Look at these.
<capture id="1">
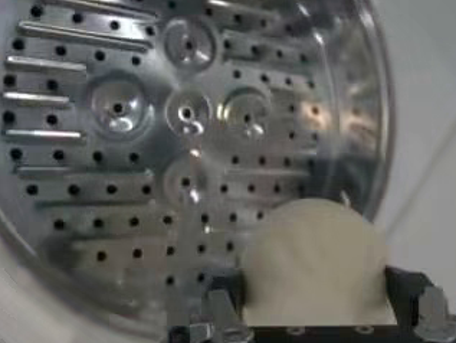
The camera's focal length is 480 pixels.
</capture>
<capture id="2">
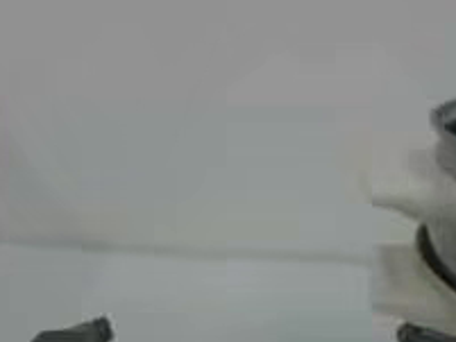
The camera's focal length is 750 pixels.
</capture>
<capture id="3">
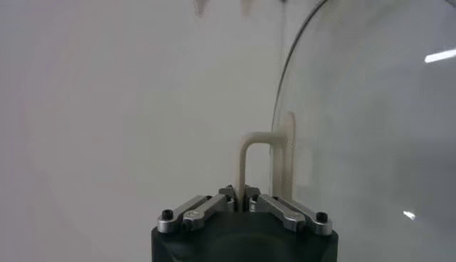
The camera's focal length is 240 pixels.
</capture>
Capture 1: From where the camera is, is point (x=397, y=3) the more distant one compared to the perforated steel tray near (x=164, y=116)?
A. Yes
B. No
A
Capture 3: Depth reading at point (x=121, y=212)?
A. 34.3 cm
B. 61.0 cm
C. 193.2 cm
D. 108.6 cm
B
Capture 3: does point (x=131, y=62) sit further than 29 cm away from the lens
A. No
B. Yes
B
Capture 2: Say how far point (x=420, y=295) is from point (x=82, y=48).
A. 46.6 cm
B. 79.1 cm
A
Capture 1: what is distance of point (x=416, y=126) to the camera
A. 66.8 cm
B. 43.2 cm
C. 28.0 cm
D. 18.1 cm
A
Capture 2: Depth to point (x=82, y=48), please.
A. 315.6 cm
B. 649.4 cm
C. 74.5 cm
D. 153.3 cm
C
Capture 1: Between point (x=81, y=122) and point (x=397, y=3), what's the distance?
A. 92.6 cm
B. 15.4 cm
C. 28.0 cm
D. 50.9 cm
D
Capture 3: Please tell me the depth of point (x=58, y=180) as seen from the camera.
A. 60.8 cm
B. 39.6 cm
A
